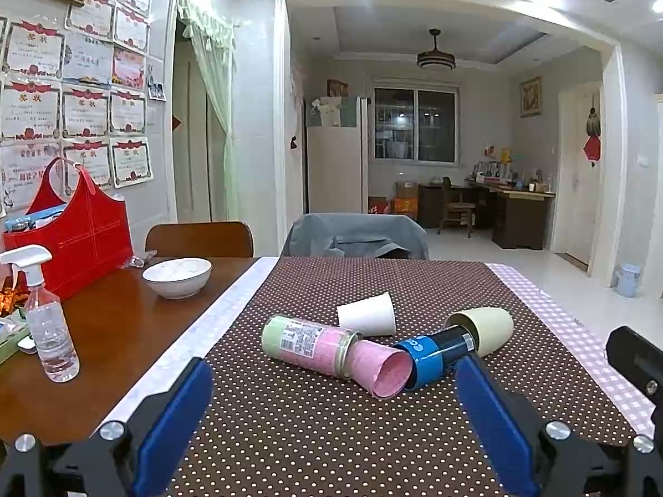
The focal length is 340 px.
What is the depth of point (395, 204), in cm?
493.8
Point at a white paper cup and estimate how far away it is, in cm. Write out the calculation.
Location: (373, 313)
Edges: (339, 321), (393, 312)
Size in pixels = √((393 - 339)² + (321 - 312)²) = 55 px
True size ≈ 8.7 cm
Distance from the camera = focal length × true size / size in pixels = 340 × 8.7 / 55 = 53.8 cm
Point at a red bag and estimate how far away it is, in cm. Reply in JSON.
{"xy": [87, 240], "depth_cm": 76.0}
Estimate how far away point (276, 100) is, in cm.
231.0
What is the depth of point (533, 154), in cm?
391.4
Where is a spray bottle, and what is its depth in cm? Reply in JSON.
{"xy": [44, 313], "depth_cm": 37.3}
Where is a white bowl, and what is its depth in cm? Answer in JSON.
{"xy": [158, 278], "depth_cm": 74.0}
